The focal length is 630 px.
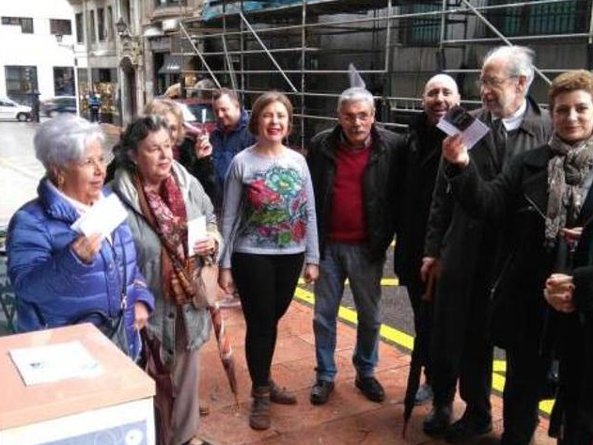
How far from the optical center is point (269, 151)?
3.22m

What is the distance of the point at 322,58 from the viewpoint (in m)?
15.6

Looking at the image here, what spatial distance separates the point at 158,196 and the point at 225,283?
0.77 meters

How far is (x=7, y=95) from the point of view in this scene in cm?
4219

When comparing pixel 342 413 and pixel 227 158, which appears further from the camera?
pixel 227 158

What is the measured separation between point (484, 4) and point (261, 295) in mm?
9485

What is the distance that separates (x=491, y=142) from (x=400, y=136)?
2.06 ft

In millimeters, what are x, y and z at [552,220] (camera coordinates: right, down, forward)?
(1003, -7, 2515)

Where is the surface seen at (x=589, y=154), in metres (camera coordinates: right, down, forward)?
(1.14, -0.26, 2.49)

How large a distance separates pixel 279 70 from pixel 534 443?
1067 cm

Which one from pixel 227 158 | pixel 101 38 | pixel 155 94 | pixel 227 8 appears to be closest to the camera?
pixel 227 158

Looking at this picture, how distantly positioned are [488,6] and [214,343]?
867 centimetres

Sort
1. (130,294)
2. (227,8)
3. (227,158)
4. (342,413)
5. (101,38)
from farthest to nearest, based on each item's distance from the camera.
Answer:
(101,38), (227,8), (227,158), (342,413), (130,294)

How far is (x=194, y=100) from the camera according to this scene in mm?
14927

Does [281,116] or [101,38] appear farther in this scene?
[101,38]

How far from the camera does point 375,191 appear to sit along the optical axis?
331 cm

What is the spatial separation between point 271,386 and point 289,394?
0.12 meters

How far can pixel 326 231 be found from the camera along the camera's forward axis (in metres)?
3.44

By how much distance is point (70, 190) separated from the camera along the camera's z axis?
86.0 inches

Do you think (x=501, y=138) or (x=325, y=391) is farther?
(x=325, y=391)

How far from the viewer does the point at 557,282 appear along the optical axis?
2.27 m

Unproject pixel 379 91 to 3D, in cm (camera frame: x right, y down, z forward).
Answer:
(167, -265, 1285)

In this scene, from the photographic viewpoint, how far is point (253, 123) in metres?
3.22
